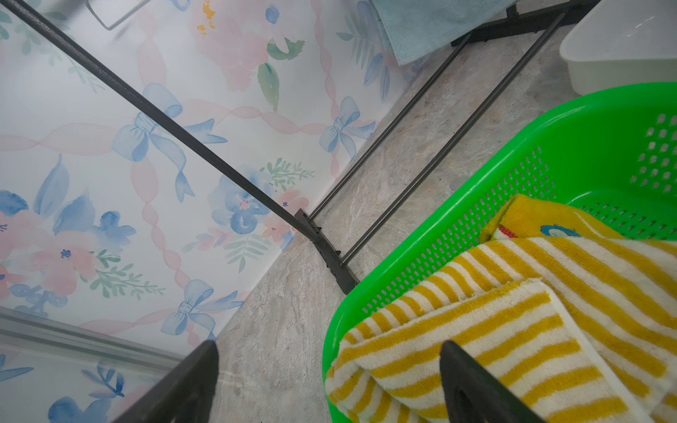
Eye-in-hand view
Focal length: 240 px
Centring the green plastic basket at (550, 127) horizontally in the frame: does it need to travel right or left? left
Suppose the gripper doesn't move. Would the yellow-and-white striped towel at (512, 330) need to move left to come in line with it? yes
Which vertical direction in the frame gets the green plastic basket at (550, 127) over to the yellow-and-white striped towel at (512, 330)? down
